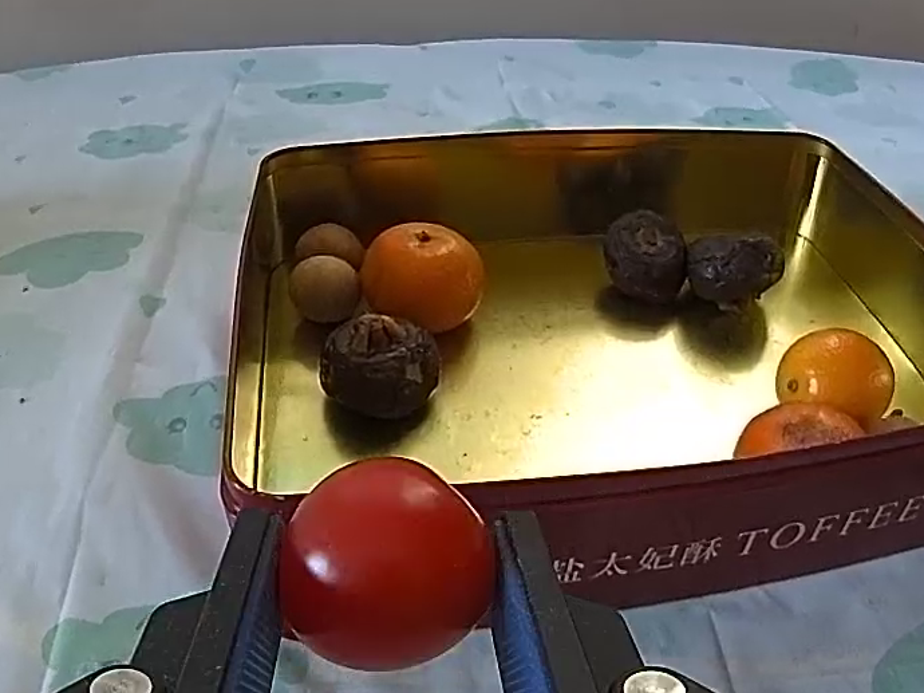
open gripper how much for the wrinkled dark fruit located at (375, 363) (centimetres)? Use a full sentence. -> The wrinkled dark fruit located at (375, 363) measures 3.8 centimeters across.
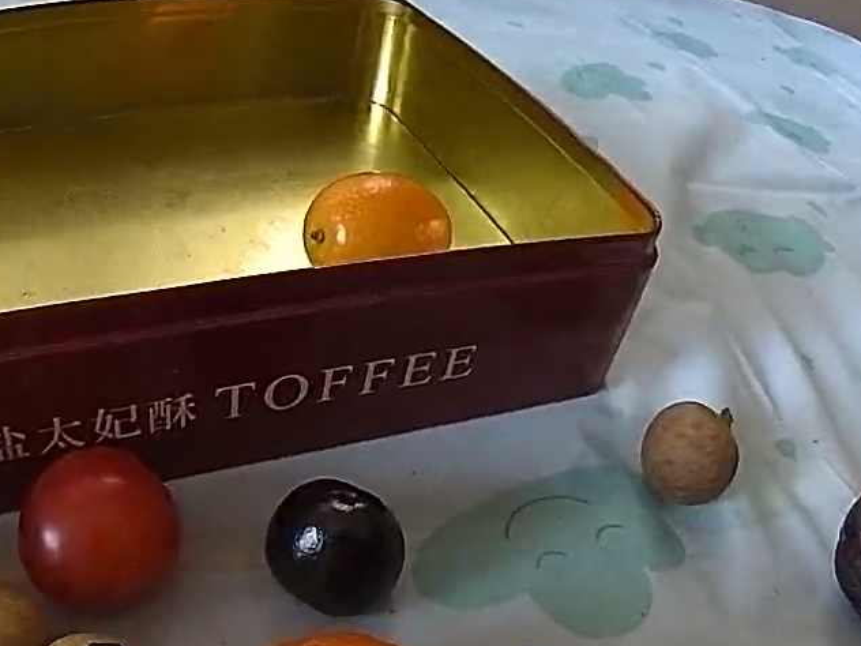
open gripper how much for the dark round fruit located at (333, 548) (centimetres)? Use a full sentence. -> The dark round fruit located at (333, 548) measures 2.7 centimeters across.
